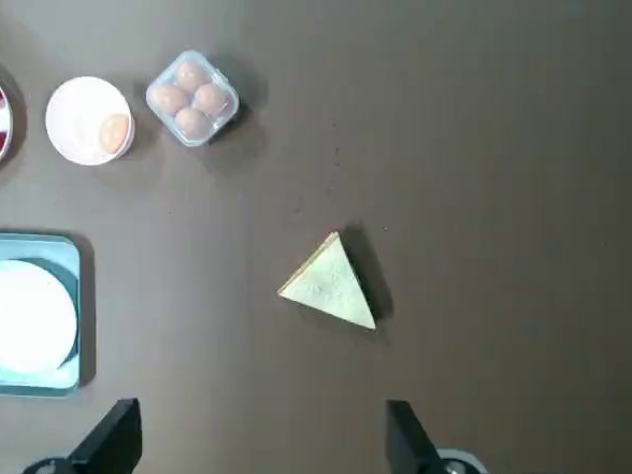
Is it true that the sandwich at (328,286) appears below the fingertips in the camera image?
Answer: no
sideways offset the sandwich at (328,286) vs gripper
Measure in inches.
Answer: 2.4 in right
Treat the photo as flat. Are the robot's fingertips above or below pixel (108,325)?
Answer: below
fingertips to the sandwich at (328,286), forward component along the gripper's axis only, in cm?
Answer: 42.0 cm
